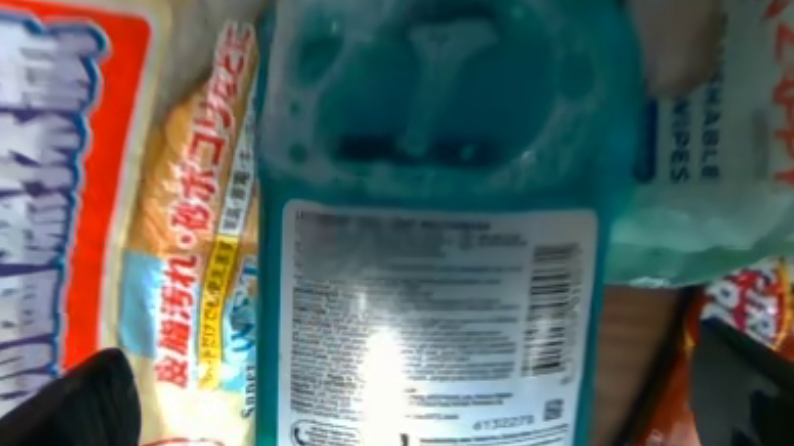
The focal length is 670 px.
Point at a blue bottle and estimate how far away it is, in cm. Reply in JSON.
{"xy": [453, 86], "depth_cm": 10.7}
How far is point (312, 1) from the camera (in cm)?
11.2
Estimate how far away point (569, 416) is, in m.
0.122
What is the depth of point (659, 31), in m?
0.126
